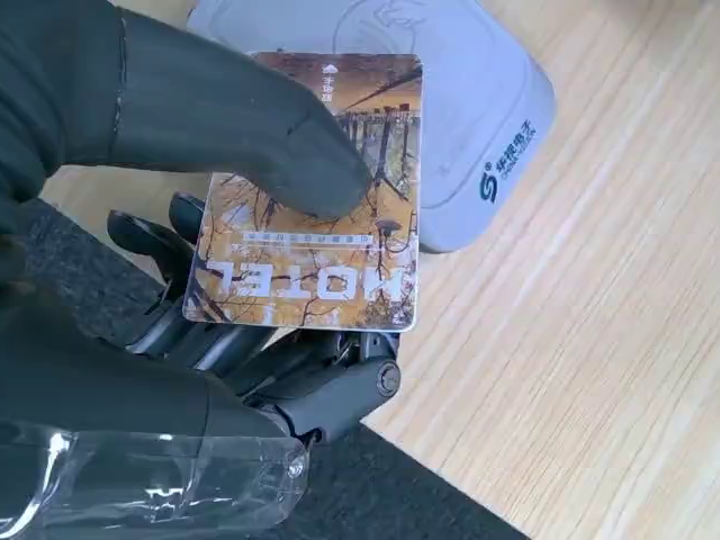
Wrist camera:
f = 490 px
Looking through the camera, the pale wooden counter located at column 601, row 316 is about 20 centimeters away.
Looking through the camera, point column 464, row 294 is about 19 centimeters away.
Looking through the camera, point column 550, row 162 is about 19 centimeters away.
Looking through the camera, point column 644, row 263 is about 21 centimeters away.
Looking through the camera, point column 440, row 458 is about 19 centimeters away.
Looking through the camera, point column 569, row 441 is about 20 centimeters away.
